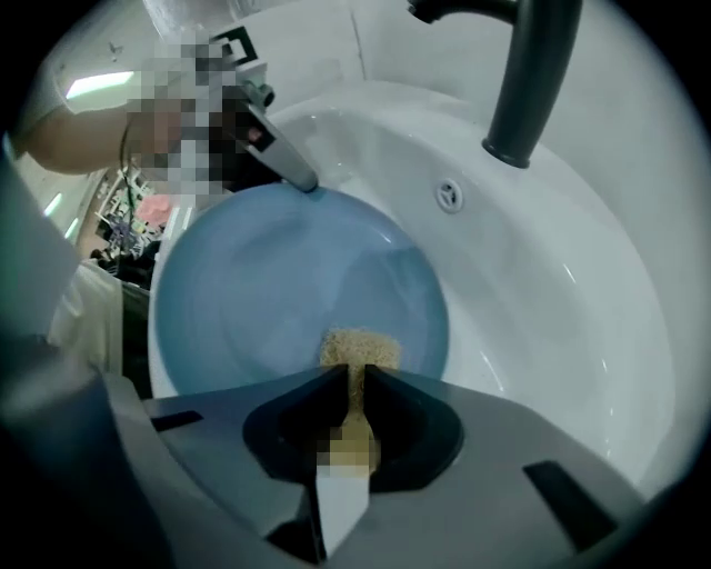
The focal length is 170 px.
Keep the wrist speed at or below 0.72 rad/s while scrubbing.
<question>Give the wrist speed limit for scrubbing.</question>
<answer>0.72 rad/s</answer>
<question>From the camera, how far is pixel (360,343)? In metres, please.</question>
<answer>0.124</answer>
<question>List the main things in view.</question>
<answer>Sink, faucet, blue plate, scrubbing sponge, gripper jaws, drain hole, person's arm</answer>
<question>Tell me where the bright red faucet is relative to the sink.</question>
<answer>The faucet is black, not bright red, and it stands at the upper right rim of the sink.</answer>
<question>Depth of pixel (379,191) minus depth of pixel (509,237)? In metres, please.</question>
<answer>0.133</answer>
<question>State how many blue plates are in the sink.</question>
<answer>There is one blue plate in the sink.</answer>
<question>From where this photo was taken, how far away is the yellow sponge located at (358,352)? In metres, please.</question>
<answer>0.120</answer>
